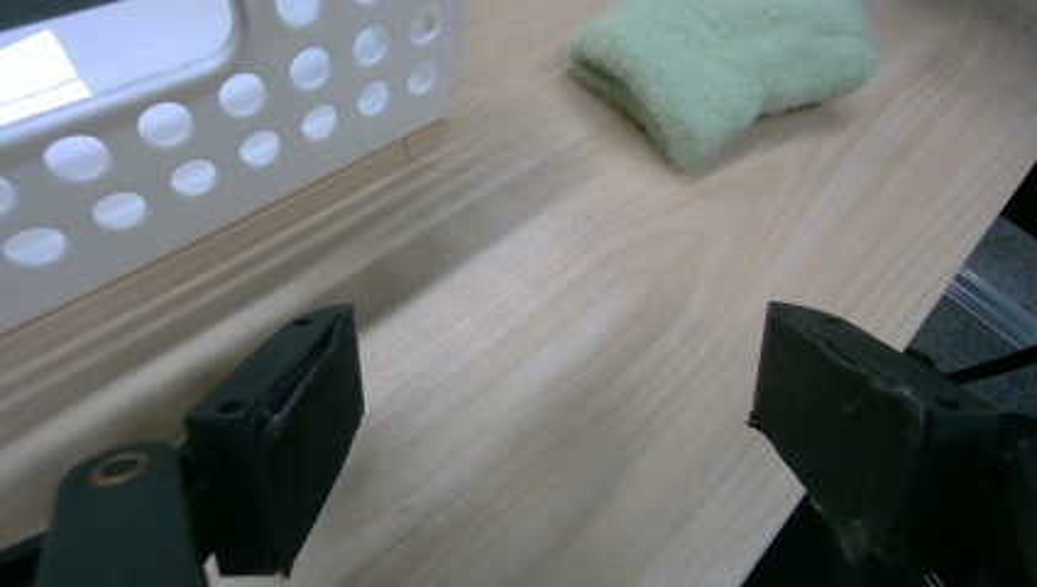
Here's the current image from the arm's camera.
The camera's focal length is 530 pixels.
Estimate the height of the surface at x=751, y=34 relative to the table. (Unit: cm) 2.4
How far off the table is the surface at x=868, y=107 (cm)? 0.0
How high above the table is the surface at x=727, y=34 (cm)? 2.3
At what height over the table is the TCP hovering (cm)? 1.8
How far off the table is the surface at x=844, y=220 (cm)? 0.0
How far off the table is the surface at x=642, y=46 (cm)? 1.9
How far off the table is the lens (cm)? 11.7
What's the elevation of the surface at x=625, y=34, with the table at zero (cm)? 1.9
